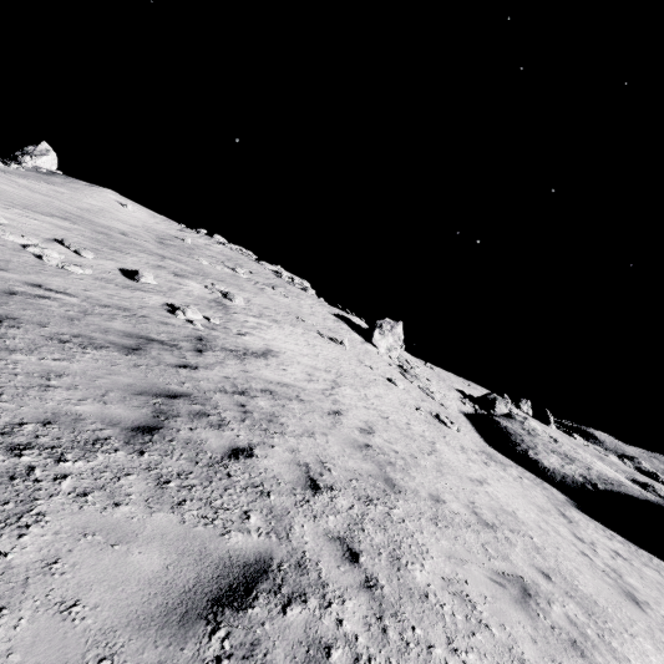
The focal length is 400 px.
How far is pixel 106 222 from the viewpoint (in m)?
27.1

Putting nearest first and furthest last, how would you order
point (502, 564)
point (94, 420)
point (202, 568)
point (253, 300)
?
1. point (202, 568)
2. point (94, 420)
3. point (502, 564)
4. point (253, 300)

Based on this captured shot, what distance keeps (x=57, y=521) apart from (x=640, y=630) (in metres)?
7.79

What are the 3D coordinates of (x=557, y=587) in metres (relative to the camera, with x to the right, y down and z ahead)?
(3.44, 3.91, 5.71)

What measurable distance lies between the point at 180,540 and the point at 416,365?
35295 millimetres

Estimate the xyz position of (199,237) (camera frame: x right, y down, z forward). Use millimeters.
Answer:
(-13036, -9293, 41055)

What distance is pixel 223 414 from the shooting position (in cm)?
659

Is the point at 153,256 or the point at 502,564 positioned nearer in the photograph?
the point at 502,564

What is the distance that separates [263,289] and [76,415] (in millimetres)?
27242

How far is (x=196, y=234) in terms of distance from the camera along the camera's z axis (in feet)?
136

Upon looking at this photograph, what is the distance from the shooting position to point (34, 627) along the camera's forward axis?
212 centimetres

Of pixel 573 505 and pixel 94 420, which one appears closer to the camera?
pixel 94 420

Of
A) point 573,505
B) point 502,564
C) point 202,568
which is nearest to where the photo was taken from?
point 202,568

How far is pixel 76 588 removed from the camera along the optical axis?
243 cm

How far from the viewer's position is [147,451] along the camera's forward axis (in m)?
4.39

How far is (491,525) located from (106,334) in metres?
8.83

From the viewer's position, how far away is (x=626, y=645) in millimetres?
4793

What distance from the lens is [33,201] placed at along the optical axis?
20690 millimetres

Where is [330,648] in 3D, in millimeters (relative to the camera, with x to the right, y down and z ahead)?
(-5, 2224, 2696)

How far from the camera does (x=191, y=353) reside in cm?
1046

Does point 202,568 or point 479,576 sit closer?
point 202,568

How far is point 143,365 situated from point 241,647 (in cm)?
610

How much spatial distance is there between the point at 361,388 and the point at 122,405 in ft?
44.9
